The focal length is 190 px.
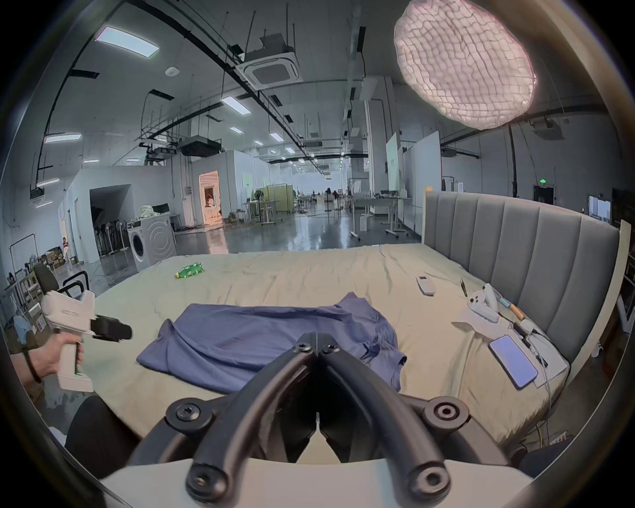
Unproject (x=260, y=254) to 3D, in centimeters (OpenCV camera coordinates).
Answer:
(-36.6, 0.3, 116.2)

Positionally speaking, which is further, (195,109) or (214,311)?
(195,109)

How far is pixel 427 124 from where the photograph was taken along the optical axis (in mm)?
5511

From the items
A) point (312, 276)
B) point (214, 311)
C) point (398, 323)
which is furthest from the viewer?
point (312, 276)

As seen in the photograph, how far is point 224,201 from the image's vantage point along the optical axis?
673.4cm

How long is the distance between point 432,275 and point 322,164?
7320 millimetres

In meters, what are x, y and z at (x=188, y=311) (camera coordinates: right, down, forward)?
(-0.454, 0.201, 0.542)

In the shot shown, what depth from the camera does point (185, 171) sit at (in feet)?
19.767

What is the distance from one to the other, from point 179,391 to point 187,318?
0.969 feet

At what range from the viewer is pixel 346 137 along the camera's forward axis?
22.043 feet

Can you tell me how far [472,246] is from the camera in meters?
0.644

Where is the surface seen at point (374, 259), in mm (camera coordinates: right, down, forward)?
(295, 27, 951)

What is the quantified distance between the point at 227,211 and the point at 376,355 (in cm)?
771.8

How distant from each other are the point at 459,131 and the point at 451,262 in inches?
354.30

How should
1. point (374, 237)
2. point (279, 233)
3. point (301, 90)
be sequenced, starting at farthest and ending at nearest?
point (301, 90) > point (279, 233) > point (374, 237)

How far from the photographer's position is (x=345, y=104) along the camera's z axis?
5580 mm

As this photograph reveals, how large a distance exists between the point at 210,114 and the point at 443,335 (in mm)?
8541

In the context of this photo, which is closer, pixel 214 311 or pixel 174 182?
pixel 214 311

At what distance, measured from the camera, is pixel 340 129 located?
6.824m

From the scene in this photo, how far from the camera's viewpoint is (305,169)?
710.5 cm

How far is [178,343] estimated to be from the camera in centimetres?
38.7

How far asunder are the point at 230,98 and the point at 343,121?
16.641ft

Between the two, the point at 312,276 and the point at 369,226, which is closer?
the point at 312,276
